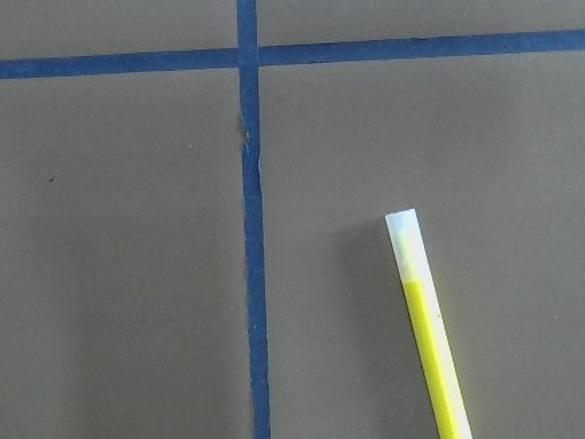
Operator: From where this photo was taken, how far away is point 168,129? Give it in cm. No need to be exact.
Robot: 33
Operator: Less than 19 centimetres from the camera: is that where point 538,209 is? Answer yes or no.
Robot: no
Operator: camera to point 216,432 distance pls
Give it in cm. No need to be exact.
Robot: 34
